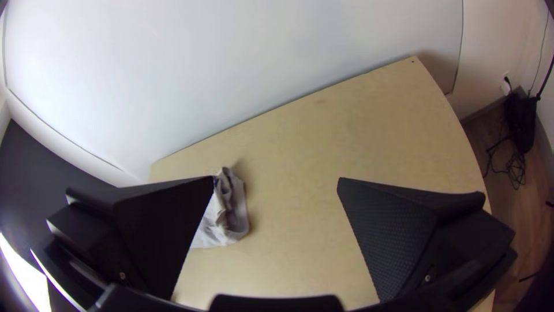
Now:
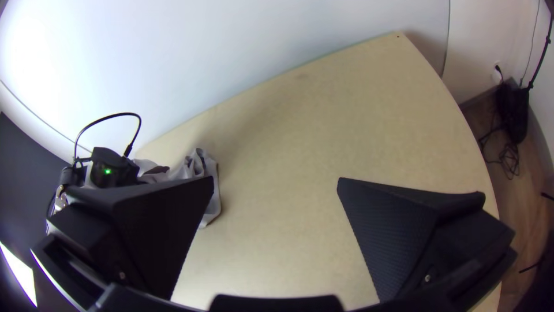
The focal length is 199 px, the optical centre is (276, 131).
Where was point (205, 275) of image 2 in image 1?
[230, 285]
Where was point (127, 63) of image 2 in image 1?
[146, 84]
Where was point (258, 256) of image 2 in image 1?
[281, 270]
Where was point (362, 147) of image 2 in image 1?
[376, 174]
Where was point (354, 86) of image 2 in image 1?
[371, 114]
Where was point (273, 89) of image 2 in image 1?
[293, 113]
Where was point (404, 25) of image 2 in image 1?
[418, 47]
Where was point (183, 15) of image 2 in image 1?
[203, 40]
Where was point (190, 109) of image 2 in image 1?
[210, 127]
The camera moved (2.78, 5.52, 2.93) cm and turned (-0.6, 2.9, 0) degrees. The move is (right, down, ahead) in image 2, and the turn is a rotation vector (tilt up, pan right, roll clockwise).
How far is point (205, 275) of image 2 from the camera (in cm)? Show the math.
Match in image 1: (230, 285)
Lens distortion: too large to triangulate
Depth ≈ 35.8 cm
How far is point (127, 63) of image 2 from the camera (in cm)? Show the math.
Match in image 1: (146, 84)
Lens distortion: too large to triangulate
Depth ≈ 44.5 cm
